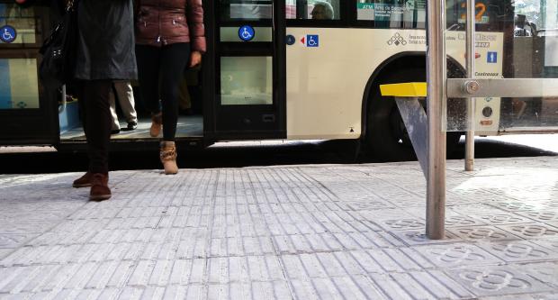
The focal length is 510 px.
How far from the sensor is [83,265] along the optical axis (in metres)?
2.05

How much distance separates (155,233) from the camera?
249 cm

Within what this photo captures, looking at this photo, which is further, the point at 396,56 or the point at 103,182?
the point at 396,56

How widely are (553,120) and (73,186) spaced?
10.3ft

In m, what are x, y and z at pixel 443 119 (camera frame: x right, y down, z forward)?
(0.68, -0.13, 2.13)

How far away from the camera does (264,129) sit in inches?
207

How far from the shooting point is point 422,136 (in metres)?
2.32

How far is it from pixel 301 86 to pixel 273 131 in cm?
54

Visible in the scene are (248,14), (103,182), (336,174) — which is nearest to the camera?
(103,182)

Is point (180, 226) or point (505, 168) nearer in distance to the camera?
point (180, 226)

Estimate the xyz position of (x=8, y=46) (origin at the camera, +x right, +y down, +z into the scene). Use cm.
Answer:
(-269, -103, 509)

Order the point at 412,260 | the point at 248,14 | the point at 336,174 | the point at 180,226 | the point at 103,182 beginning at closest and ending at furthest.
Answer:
the point at 412,260 → the point at 180,226 → the point at 103,182 → the point at 336,174 → the point at 248,14

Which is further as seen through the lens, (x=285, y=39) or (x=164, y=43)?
(x=285, y=39)

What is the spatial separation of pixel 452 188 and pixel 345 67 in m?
2.21

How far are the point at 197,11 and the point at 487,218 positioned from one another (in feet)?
9.35

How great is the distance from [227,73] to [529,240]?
3.55 metres

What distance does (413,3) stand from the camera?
17.7 feet

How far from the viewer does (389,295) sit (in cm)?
172

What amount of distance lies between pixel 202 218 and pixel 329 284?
3.71 feet

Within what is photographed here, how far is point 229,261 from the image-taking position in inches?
81.7

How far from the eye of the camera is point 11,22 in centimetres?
506

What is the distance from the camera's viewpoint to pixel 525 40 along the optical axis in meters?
2.84

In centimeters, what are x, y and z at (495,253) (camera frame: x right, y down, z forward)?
(89, 42, 210)
